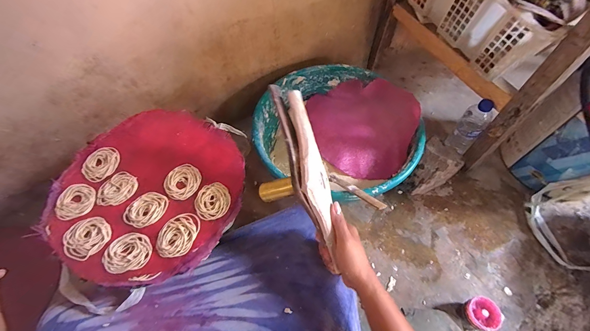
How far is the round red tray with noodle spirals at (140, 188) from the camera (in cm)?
53.2
